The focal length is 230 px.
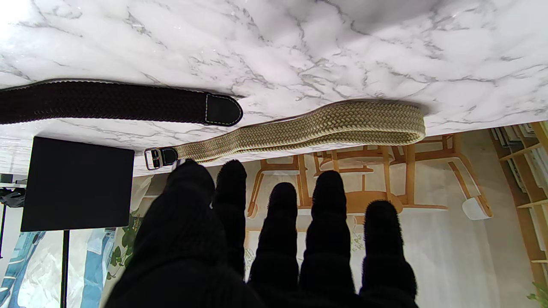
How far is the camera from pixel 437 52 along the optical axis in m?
0.172

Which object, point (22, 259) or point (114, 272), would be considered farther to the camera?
point (22, 259)

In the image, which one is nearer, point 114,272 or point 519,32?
point 519,32

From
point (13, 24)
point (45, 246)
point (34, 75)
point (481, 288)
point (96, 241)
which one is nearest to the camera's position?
point (13, 24)

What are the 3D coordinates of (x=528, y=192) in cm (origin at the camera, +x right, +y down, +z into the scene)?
(56.9, 6.2, 50.1)

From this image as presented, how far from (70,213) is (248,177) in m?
0.453

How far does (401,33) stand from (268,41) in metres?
0.087

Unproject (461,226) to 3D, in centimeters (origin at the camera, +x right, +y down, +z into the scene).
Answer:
(43.2, 14.1, 51.9)

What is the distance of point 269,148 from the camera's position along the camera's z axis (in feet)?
1.054

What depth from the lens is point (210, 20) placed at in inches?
5.51

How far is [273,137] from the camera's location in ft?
0.989

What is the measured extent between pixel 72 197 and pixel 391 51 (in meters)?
0.483

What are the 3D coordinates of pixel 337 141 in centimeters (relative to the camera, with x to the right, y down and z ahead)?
(8.6, -2.8, 29.5)

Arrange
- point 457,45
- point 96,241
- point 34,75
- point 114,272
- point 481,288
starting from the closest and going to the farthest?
point 457,45, point 34,75, point 481,288, point 114,272, point 96,241

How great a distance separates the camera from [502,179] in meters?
0.521

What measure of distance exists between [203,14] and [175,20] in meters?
0.018

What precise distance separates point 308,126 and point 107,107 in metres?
0.205

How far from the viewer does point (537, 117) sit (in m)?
0.298

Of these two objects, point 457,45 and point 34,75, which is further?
point 34,75

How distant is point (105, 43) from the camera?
0.517 feet

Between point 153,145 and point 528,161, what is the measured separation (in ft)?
2.647

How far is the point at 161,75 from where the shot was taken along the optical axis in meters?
0.199

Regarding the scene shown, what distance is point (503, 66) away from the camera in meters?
0.188
